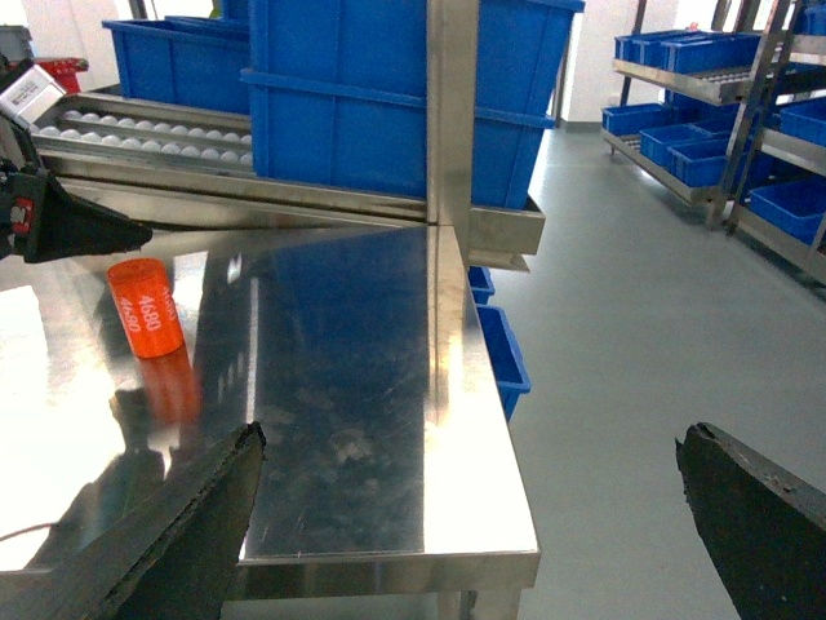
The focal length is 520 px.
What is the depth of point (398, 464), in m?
0.368
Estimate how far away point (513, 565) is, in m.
0.315
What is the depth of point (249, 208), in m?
0.780
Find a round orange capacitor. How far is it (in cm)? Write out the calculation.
Pixel: (138, 283)
Endpoints: (132, 260), (158, 355)
Size in pixels = sqrt((158 - 132)**2 + (355 - 260)**2) = 98 px
Physical size ~ 9.0 cm
Depth = focal length * physical size / size in pixels = 520 * 9.0 / 98 = 47.8 cm
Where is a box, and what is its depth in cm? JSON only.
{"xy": [323, 134], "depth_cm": 81.1}
